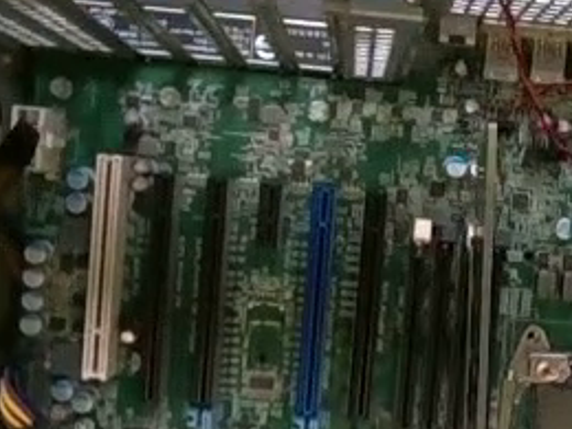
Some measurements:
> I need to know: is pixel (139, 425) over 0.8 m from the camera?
no
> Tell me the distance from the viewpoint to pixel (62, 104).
0.358 m
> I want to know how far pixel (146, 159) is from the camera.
0.345 m
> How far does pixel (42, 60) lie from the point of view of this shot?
0.359 m
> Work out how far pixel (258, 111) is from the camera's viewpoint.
0.350 m
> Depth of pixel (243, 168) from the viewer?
0.350 m
